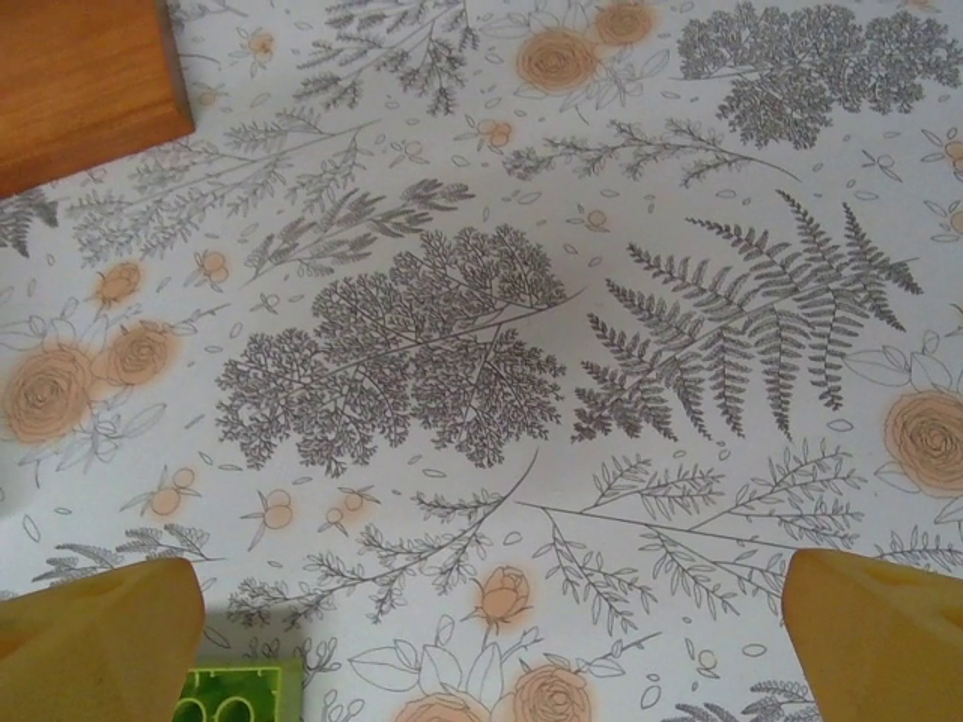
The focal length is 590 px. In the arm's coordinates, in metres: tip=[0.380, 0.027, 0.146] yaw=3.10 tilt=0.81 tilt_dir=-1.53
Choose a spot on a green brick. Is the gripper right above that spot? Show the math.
Green brick: pixel (238, 695)
Going straight down, the gripper lands at: (522, 586)
Gap right in the image ≈ -0.094 m
Gap up in the image ≈ -0.033 m
Image right, in the arm's axes = (cos(yaw), sin(yaw)) = (cos(3.10), sin(3.10)) = (-0.999, 0.042)
Image up, in the arm's axes = (-sin(yaw), cos(yaw)) = (-0.042, -0.999)
Move = gap right × image right + gap up × image up = -0.094 × (-0.999, 0.042) + (-0.033) × (-0.042, -0.999) = (0.095, 0.029) m
New position = tip + move = (0.380, 0.027) + (0.095, 0.029) = (0.475, 0.056) m
Distance to move = √(0.095² + 0.029²) = 0.099 m
Lined up (within 0.02 m)? 0.099 ≥ 0.02, so no
